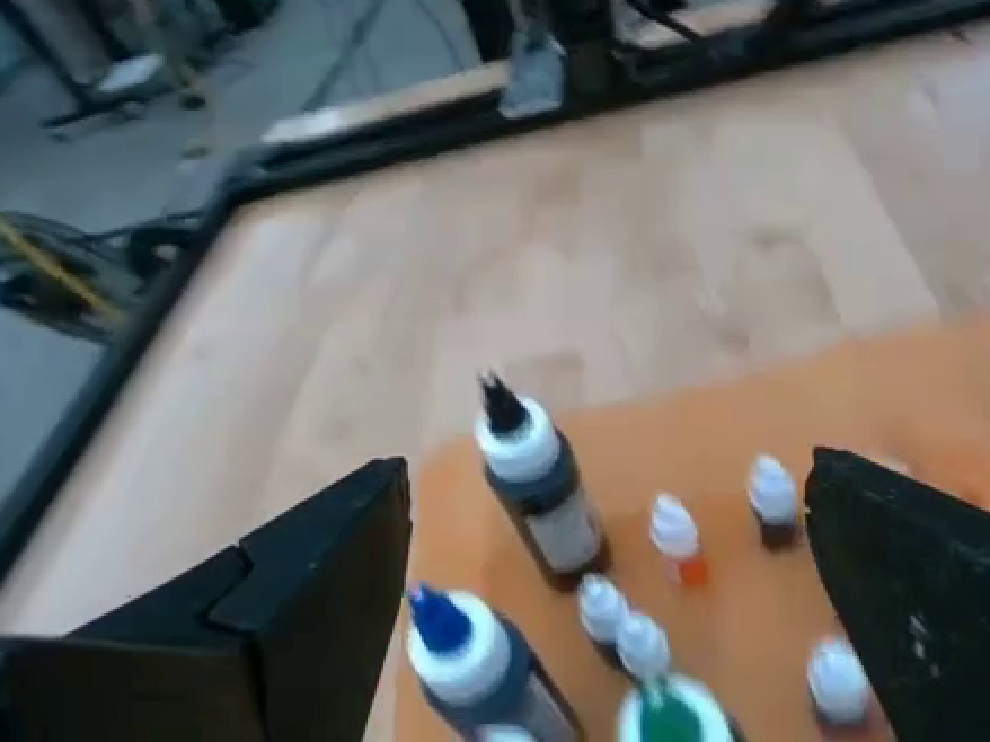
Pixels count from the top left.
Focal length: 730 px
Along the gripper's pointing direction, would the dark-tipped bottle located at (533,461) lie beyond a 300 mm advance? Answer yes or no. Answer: No
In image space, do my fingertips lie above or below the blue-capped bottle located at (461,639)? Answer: The fingertips appear above the blue-capped bottle located at (461,639) in the photo.
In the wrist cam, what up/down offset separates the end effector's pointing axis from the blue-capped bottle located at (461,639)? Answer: Approximately 94 mm down.
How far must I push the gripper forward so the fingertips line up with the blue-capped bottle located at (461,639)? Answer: 69 mm forward.
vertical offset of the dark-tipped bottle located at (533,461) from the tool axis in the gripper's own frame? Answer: It's 72 mm down.
